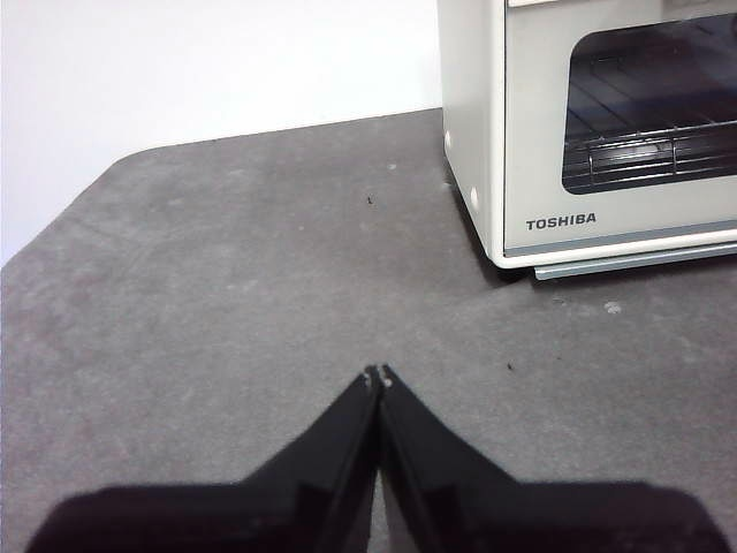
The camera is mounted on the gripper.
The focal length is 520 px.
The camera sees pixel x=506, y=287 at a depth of 14 inches.
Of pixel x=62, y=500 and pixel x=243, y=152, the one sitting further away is pixel x=243, y=152.
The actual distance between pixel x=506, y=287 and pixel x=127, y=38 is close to 23 inches.
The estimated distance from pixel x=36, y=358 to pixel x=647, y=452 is 15 inches.
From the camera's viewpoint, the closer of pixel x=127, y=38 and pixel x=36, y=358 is pixel x=36, y=358.
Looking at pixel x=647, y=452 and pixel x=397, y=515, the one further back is pixel x=647, y=452.
